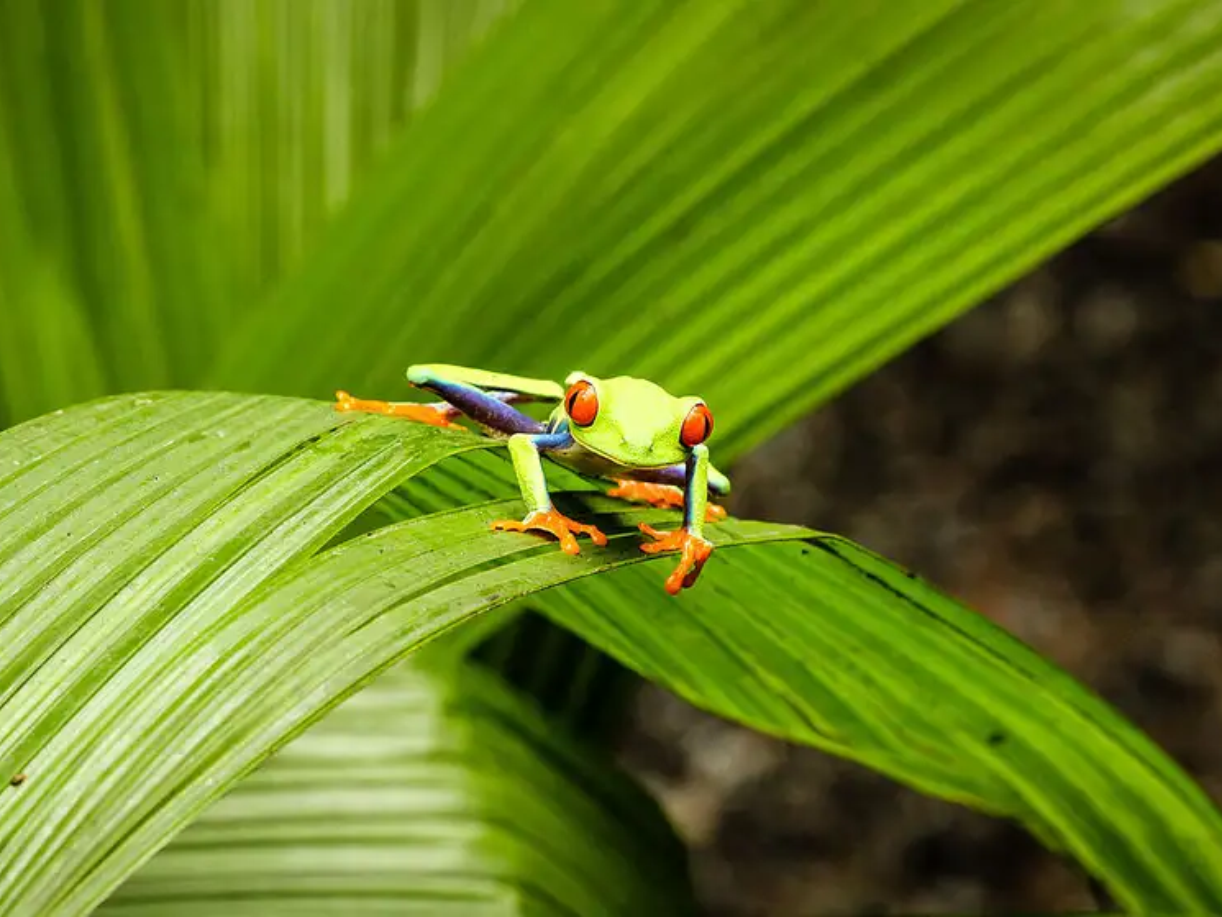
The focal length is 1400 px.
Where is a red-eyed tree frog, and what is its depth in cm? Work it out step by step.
Position in the image: (584, 443)
Opposite edges: (337, 394), (725, 514)
Size in pixels = √((725 - 337)² + (514 - 394)²) = 406 px
Actual size ≈ 5.5 cm
Distance from the camera = focal length × actual size / size in pixels = 1400 × 5.5 / 406 = 19.0 cm
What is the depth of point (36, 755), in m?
0.123
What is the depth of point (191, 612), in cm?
13.3
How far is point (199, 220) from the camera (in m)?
0.245
